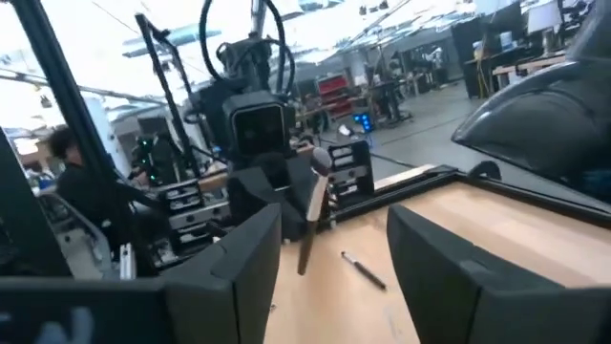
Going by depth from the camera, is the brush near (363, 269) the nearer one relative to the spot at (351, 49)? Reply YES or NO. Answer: YES
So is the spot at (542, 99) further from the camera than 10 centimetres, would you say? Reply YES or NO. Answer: YES
